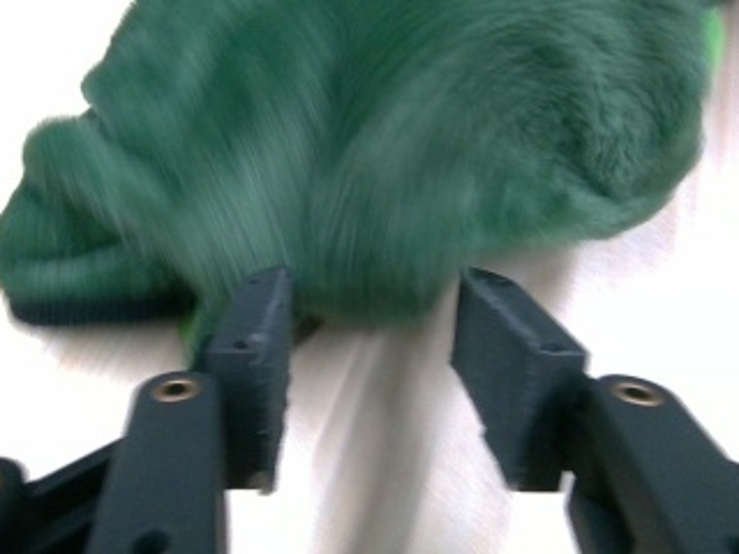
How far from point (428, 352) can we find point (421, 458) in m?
0.028

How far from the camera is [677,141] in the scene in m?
0.100

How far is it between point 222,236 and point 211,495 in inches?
2.73

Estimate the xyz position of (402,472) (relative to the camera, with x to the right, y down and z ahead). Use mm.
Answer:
(8, 47, 122)

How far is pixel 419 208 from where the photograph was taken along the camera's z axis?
100mm

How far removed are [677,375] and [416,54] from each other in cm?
10.6

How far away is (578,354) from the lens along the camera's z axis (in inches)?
2.85

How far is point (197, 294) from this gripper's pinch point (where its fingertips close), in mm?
43

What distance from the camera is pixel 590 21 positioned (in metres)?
0.095

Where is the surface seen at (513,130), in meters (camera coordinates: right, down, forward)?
(0.027, -0.028, 0.098)

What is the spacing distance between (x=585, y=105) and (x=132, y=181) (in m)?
0.095

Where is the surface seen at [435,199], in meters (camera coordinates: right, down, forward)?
(0.013, -0.015, 0.099)

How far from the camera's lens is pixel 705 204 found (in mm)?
166

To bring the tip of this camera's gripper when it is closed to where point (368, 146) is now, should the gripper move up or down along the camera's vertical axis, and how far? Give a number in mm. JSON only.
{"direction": "up", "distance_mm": 34}

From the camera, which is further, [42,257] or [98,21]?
[98,21]

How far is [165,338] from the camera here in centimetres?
13.7

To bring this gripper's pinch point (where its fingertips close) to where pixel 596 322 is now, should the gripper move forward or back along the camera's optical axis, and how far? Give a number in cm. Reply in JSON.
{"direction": "forward", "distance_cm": 3.0}

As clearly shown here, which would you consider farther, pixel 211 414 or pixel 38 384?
pixel 38 384

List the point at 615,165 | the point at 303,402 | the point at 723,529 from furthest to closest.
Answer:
the point at 303,402, the point at 615,165, the point at 723,529

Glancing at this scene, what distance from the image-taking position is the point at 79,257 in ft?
0.382

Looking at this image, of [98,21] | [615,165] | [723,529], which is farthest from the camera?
[98,21]

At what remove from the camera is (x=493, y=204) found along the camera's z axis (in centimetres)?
9.9

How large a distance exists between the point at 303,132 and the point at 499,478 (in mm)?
93

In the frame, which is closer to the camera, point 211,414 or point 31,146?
point 211,414

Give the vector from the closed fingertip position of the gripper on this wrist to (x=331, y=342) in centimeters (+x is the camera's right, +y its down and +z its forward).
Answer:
(-1.1, 1.1, 2.6)

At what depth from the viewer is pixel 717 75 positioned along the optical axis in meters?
0.198

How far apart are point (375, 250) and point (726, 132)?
0.152 m
